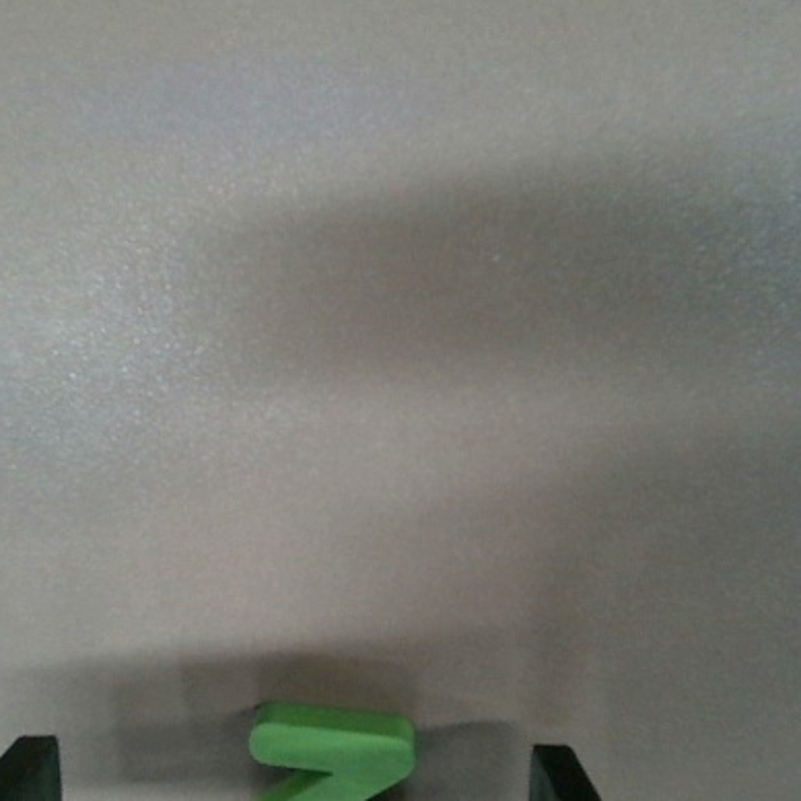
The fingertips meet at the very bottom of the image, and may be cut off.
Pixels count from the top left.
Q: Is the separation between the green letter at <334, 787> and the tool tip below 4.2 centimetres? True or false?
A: true
